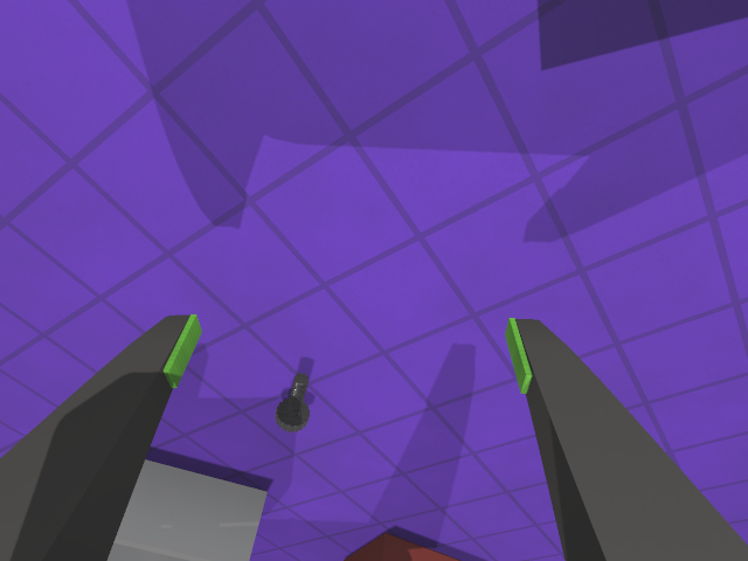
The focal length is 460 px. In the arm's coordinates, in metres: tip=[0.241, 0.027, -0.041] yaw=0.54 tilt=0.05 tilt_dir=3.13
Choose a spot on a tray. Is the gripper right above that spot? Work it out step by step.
Tray: at (187, 518)
Going straight down, the gripper lands at: (361, 265)
Offset right in the picture ≈ -0.089 m
Offset up in the picture ≈ -0.140 m
Picture right, in the arm's axes = (cos(yaw), sin(yaw)) = (cos(0.54), sin(0.54)) = (0.858, 0.514)
Picture up, in the arm's axes = (-sin(yaw), cos(yaw)) = (-0.514, 0.858)
Move = offset right · picture right + offset up · picture up = -0.089 · (0.858, 0.514) + (-0.140) · (-0.514, 0.858) = (-0.004, -0.166) m
Goal = tip + move = (0.241, 0.027) + (-0.004, -0.166) = (0.237, -0.139) m
Length of the move = √((-0.004)² + (-0.166)²) = 0.166 m
Lined up (within 0.02 m)? 0.166 ≥ 0.02, so no
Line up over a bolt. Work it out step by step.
Bolt: at (293, 410)
Going straight down, the gripper lands at: (361, 265)
Offset right in the picture ≈ -0.029 m
Offset up in the picture ≈ -0.068 m
Picture right, in the arm's axes = (cos(yaw), sin(yaw)) = (cos(0.54), sin(0.54)) = (0.858, 0.514)
Picture up, in the arm's axes = (-sin(yaw), cos(yaw)) = (-0.514, 0.858)
Move = offset right · picture right + offset up · picture up = -0.029 · (0.858, 0.514) + (-0.068) · (-0.514, 0.858) = (0.010, -0.073) m
Goal = tip + move = (0.241, 0.027) + (0.010, -0.073) = (0.251, -0.046) m
Length of the move = √(0.010² + (-0.073)²) = 0.074 m
Lined up before moving (within 0.02 m)? 0.074 ≥ 0.02, so no
